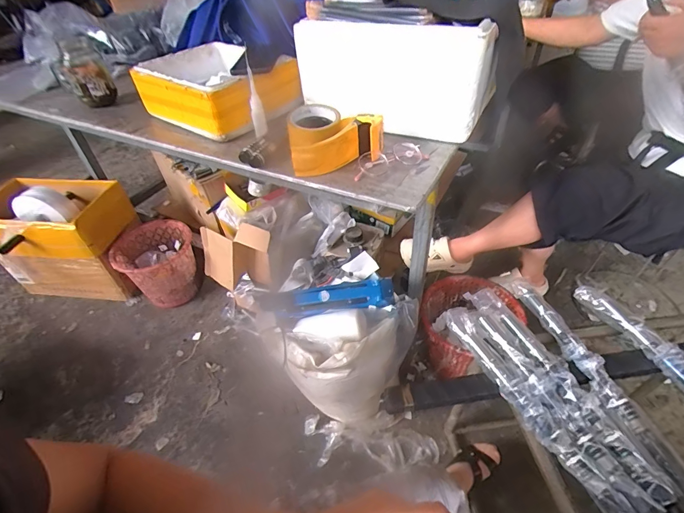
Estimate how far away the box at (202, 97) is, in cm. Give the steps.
Edge pixels: (146, 110), (298, 70)
Actual span ≈ 33.9 cm
Span in pixels = sqrt((298 - 146)^2 + (110 - 70)^2) = 157 px
Focal length ≈ 360 px
Depth = focal length * actual span / span in pixels = 360 * 33.9 / 157 = 77.7 cm
